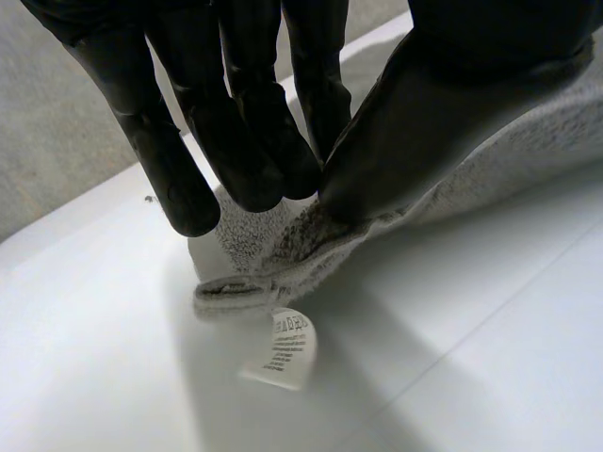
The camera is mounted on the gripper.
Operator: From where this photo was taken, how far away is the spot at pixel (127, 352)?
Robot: Approx. 22.6 cm
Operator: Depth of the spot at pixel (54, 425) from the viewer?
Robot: Approx. 20.5 cm
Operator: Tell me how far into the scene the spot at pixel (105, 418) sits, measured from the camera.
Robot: Approx. 19.8 cm
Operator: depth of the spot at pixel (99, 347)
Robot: Approx. 23.9 cm
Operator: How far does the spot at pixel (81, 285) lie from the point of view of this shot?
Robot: Approx. 31.1 cm
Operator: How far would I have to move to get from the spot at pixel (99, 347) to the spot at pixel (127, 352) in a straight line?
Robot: Approx. 2.8 cm
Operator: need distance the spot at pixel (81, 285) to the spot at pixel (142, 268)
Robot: Approx. 6.4 cm
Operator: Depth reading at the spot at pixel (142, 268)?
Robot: Approx. 29.4 cm
